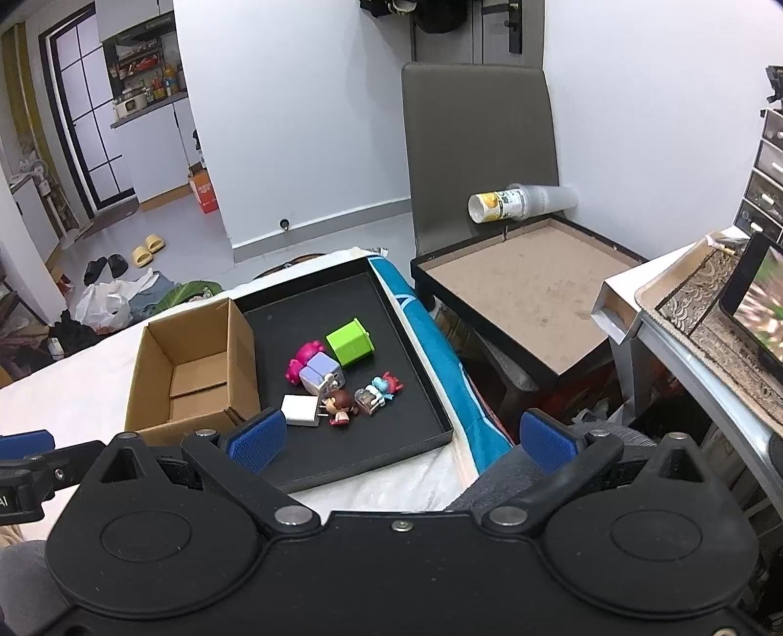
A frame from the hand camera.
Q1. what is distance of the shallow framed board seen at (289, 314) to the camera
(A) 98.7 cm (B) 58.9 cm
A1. (B)

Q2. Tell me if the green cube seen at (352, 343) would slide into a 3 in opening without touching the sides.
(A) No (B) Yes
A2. (B)

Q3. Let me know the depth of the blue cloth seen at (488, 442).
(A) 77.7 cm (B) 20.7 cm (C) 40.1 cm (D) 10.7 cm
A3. (C)

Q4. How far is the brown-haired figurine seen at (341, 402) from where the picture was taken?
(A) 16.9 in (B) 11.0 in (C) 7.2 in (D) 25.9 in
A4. (A)

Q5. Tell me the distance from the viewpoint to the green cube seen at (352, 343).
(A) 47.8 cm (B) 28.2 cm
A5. (A)

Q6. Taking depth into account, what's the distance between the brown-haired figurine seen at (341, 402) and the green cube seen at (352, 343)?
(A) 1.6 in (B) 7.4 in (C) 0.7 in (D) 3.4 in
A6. (D)

